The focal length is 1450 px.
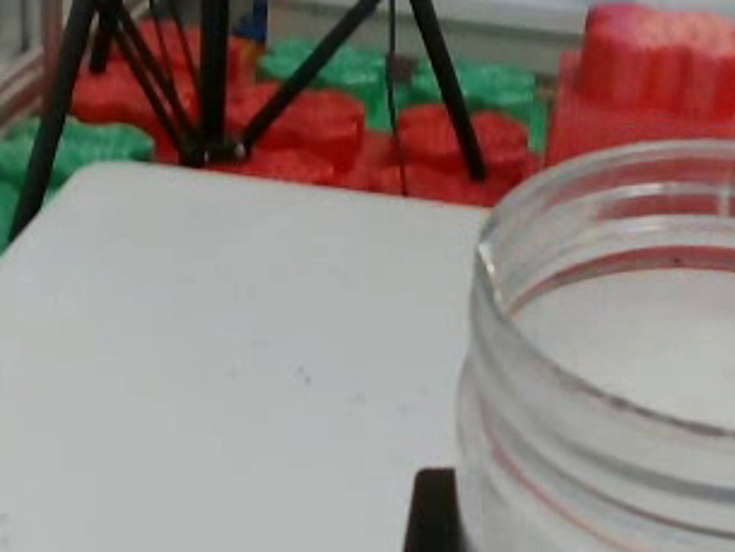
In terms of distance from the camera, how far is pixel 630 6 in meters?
1.091

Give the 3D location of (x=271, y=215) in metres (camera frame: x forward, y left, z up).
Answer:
(0.958, 0.063, 0.040)

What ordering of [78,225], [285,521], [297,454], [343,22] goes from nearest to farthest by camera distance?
[285,521], [297,454], [78,225], [343,22]

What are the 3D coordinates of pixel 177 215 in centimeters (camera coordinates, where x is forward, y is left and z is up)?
(94.4, 12.3, 3.9)

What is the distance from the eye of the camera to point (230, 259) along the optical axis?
0.892m

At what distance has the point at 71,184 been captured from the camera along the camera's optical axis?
971 millimetres

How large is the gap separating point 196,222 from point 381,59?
0.569 meters

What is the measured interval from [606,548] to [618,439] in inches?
0.48

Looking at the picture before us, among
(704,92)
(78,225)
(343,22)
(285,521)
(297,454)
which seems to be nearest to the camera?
(285,521)

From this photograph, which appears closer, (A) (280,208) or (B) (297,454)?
(B) (297,454)

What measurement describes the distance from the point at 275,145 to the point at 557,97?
0.272 metres

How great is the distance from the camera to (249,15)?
2067mm

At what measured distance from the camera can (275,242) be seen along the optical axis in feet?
3.017

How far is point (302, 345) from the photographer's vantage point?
2.623 ft

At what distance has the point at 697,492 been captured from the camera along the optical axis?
0.138 m

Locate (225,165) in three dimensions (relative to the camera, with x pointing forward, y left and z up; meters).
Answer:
(1.153, 0.112, 0.088)

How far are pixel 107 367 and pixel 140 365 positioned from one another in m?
0.017

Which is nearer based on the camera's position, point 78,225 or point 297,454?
point 297,454

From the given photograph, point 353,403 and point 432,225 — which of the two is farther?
point 432,225

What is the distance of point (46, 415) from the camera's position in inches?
27.99

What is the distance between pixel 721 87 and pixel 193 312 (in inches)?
16.98

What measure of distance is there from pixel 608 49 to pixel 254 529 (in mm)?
524

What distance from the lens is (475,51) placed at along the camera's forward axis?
150.1cm
